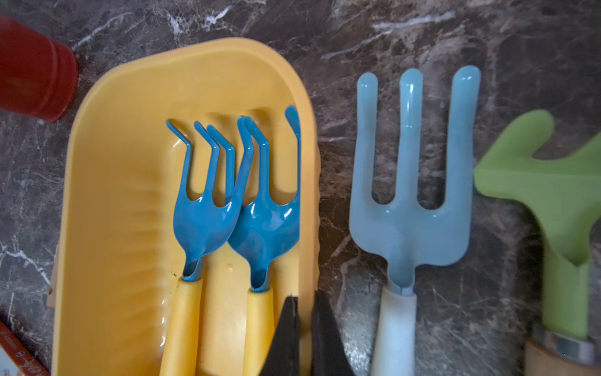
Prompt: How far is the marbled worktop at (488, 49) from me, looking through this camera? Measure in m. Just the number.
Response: 0.123

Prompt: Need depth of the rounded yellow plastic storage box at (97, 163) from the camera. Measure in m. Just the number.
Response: 0.138

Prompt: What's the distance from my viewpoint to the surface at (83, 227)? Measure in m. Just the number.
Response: 0.132

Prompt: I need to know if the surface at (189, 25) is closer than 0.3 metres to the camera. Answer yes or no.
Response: yes

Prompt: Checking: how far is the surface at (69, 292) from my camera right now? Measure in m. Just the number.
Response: 0.127

